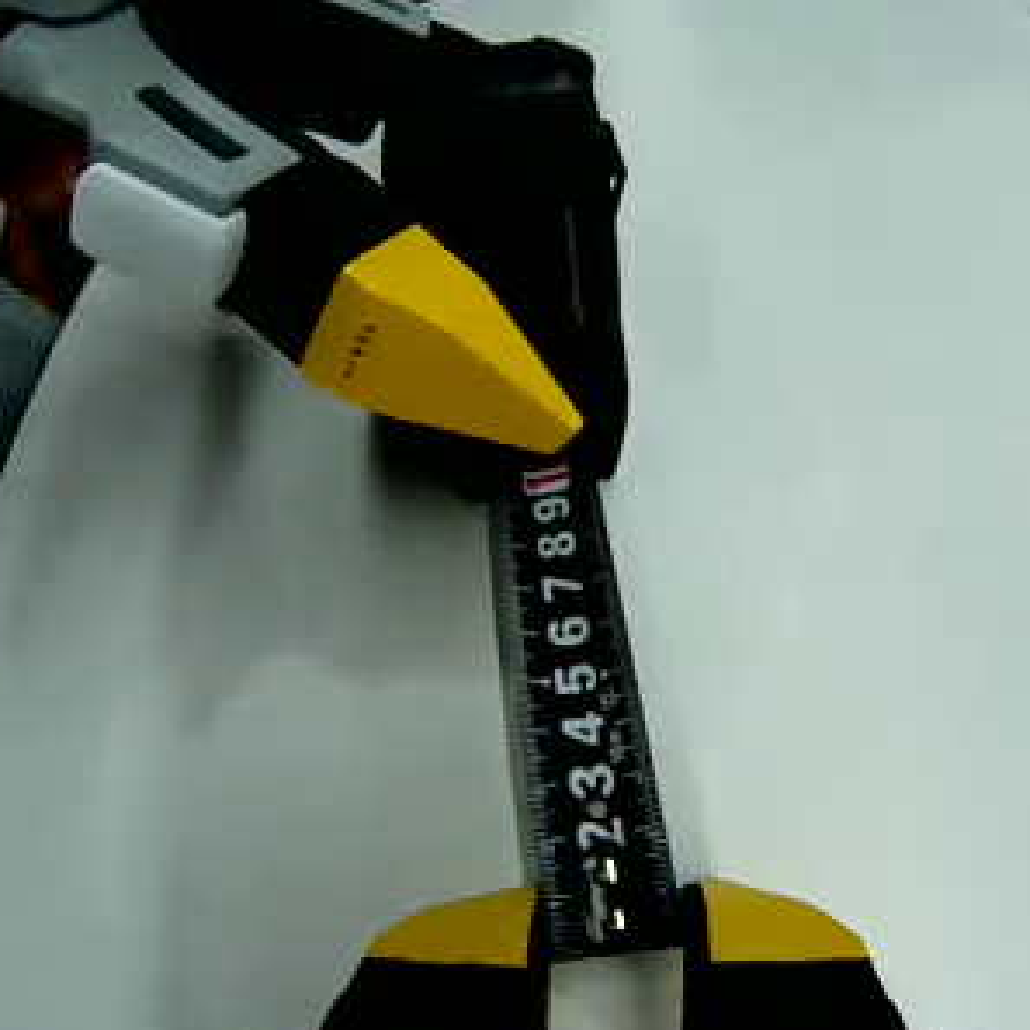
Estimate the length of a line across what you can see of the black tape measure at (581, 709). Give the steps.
Real span ~ 2.2 cm
Endpoints: (513, 723), (639, 699)
Span in pixels = sqrt((639 - 513)**2 + (723 - 699)**2) = 128 px
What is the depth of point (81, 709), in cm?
15.5
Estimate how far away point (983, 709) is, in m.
0.14
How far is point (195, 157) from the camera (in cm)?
10.6
